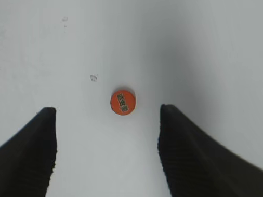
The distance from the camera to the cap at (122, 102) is 27.5 cm.
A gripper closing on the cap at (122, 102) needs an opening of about 2.8 cm.
